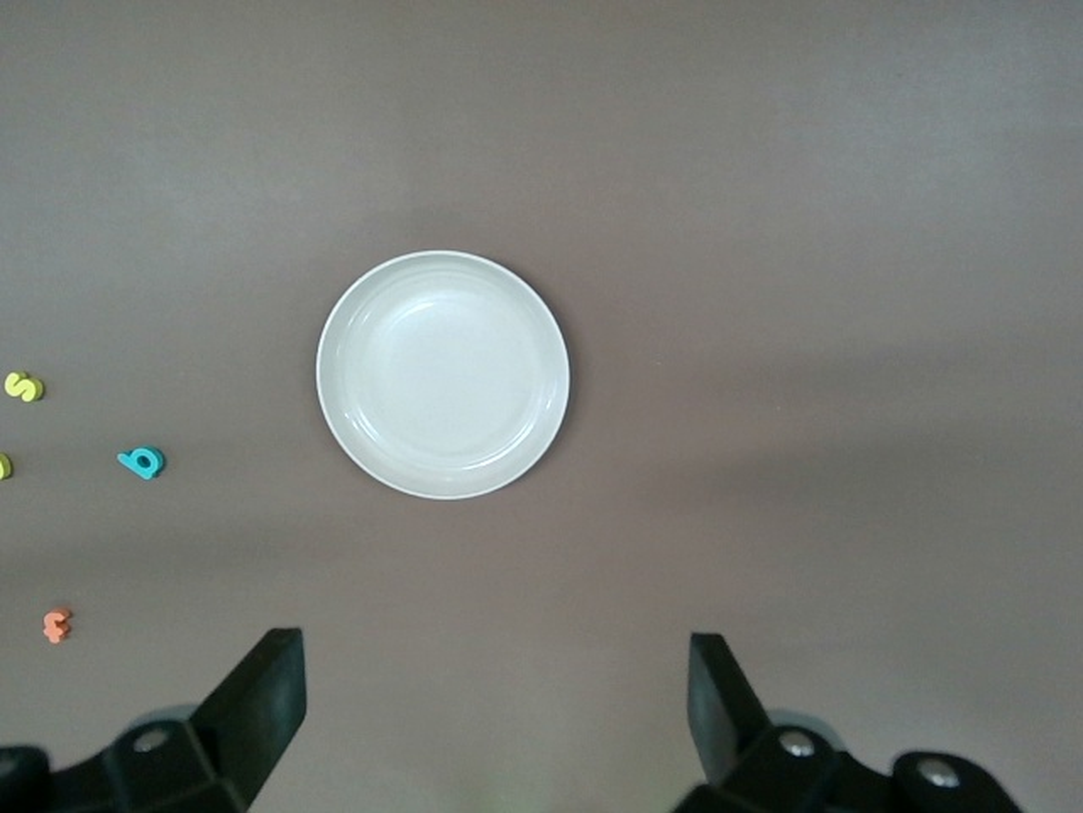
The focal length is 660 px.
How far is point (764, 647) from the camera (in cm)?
59.8
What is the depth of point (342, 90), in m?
0.489
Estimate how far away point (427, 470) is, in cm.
54.9
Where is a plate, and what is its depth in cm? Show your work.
Location: (442, 359)
Edges: (317, 375), (569, 375)
Size in the image = 569 − 317 = 252 px
Physical size ≈ 20.0 cm
Depth = focal length × physical size / size in the image = 660 × 20.0 / 252 = 52.4 cm
